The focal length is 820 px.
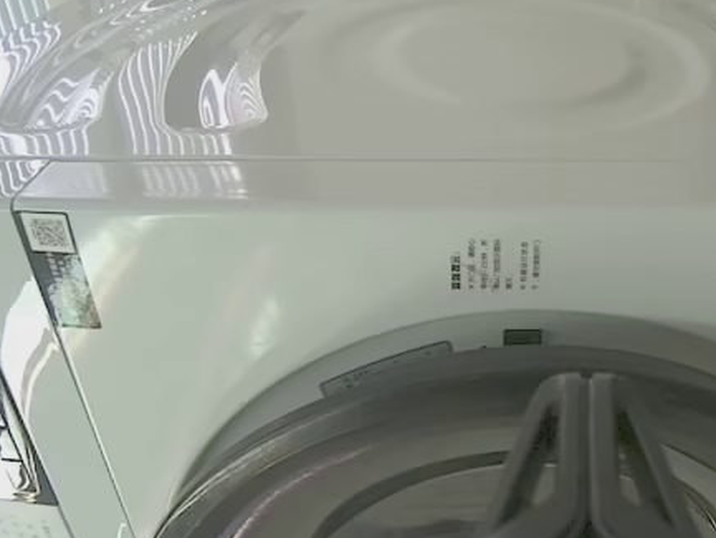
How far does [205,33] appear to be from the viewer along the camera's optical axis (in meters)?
0.66

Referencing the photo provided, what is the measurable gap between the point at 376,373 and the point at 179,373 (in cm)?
11.8

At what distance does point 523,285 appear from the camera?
410mm

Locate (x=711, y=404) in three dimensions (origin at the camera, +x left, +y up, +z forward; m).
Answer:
(-0.175, -0.068, 0.381)

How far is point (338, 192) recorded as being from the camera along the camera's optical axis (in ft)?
1.42

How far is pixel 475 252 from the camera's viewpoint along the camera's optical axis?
411 mm

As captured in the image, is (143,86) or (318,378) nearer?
(318,378)

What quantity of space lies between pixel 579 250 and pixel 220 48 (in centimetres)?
34.2

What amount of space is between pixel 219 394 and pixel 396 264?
0.441 feet

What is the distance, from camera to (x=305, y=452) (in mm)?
423

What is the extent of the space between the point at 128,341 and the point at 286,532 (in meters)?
0.13

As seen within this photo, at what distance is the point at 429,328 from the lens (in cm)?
43.5

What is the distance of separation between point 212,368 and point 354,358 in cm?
8.0

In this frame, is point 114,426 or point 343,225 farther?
point 114,426

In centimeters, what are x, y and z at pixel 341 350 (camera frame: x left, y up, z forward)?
(0.9, -4.4, 45.5)

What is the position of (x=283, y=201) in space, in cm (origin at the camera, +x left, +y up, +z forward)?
(3.5, 3.3, 42.9)

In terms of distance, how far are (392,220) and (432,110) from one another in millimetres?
126

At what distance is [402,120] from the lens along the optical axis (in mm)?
505

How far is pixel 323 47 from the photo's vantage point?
0.62 meters

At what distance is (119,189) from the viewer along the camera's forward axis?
45.3cm
